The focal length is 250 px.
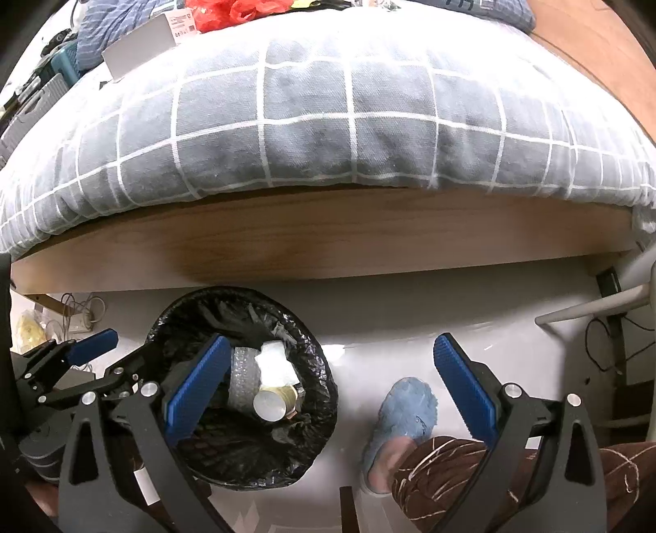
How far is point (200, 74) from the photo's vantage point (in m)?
0.095

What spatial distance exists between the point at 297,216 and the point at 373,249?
9.5 cm

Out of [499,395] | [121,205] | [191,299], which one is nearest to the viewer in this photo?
[499,395]

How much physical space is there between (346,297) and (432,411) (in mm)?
319

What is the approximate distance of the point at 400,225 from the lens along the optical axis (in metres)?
0.221

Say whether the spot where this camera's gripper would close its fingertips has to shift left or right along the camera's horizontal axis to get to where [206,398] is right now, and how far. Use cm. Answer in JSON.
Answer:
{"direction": "left", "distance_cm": 5.1}

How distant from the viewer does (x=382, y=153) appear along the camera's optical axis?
0.122 m

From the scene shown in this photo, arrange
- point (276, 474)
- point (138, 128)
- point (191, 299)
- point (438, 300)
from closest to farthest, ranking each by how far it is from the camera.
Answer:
point (138, 128) < point (276, 474) < point (191, 299) < point (438, 300)

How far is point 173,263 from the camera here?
25.0 centimetres

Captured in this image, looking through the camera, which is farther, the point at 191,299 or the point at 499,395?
the point at 191,299

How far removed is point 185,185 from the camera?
0.403 feet

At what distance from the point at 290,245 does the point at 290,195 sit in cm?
7.3

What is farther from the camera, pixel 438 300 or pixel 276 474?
pixel 438 300

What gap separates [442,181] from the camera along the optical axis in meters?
0.141

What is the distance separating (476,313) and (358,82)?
60.0cm

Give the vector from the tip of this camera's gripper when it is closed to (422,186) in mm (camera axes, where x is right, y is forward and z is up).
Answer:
(54, 16, 87)

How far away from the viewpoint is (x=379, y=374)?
503 mm

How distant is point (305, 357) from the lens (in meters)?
0.283

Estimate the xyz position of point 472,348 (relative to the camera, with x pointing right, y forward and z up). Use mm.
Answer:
(332, 519, -193)

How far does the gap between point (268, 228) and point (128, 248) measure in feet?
0.553

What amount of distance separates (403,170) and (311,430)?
0.274 meters

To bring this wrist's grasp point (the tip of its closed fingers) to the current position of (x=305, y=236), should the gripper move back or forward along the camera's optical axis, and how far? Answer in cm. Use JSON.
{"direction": "forward", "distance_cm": 9.9}

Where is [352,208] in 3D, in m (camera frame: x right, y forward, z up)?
(0.015, 0.194, 0.047)

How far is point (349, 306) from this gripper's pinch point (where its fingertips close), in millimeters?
437

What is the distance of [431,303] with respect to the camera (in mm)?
563

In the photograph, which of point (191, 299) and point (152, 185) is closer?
point (152, 185)

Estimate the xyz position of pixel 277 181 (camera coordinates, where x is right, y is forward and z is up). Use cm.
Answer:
(-3.2, 13.6, 4.9)
